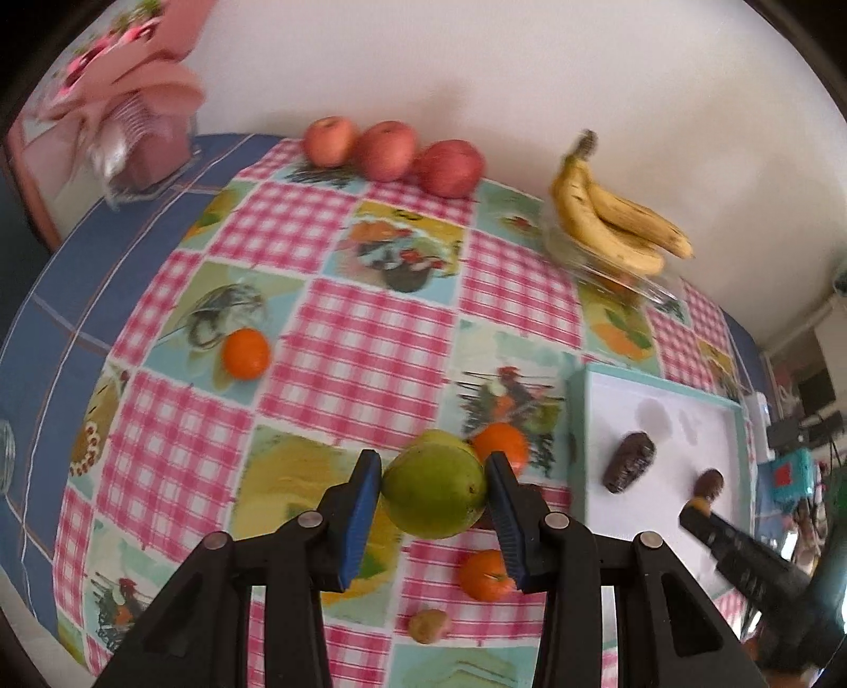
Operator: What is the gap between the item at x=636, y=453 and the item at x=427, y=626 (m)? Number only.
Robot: 0.150
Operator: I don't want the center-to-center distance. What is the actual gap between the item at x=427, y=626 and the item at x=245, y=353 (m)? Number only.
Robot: 0.180
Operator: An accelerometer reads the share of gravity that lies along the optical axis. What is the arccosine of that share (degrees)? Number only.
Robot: 31
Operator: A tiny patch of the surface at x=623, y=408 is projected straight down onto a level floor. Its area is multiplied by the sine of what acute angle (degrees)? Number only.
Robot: 89
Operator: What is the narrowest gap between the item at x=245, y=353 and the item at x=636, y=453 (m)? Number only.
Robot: 0.255
